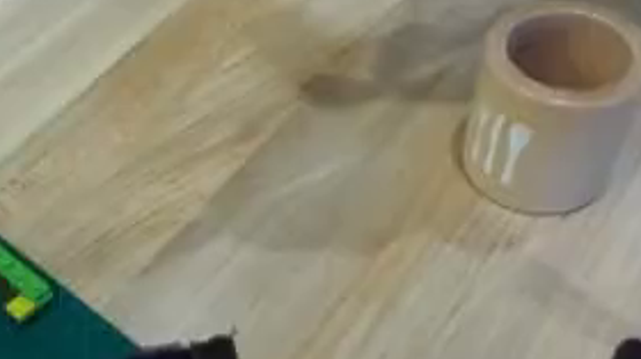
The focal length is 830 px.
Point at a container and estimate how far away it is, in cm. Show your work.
Location: (559, 104)
Edge pixels: (502, 204), (593, 4)
Size in the image = √((593 − 502)² + (204 − 4)²) = 220 px
Actual size ≈ 7.9 cm
Distance from the camera = focal length × actual size ÷ size in the image = 830 × 7.9 ÷ 220 = 29.8 cm
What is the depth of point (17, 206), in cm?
34.9
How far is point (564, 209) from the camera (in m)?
0.324
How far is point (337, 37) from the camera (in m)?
0.397
